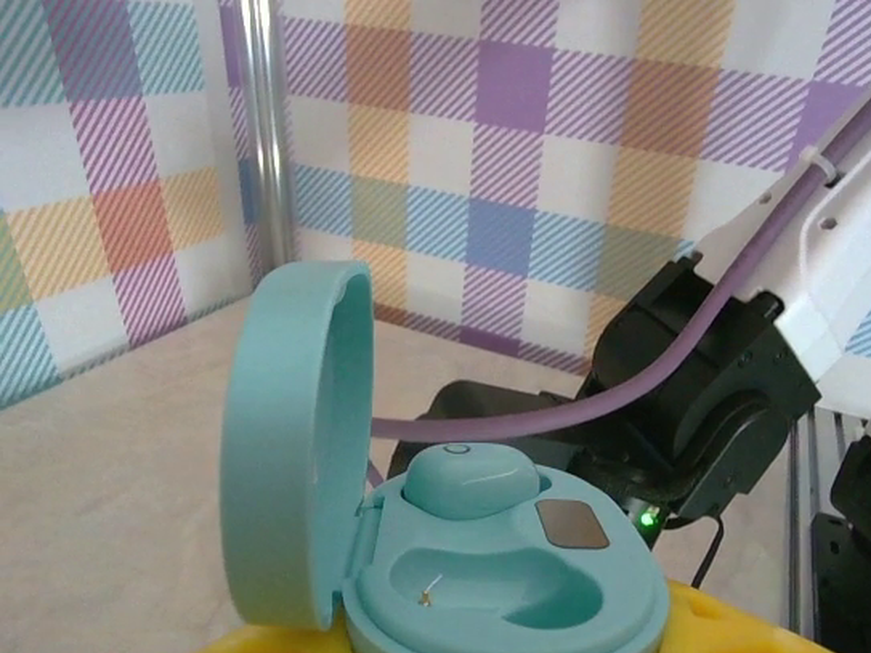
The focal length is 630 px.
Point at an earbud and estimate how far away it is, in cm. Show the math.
Location: (457, 482)
Edges: (405, 482), (539, 482)
Size in pixels = 539 - 405 = 134 px
Real size: about 2.0 cm
Depth = focal length * real size / size in pixels = 630 * 2.0 / 134 = 9.4 cm
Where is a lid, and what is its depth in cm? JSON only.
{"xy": [297, 401], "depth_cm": 5.2}
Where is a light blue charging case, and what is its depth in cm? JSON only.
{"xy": [501, 594], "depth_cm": 7.7}
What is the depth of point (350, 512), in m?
0.084
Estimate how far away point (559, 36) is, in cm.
67.0
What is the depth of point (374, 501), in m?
0.091
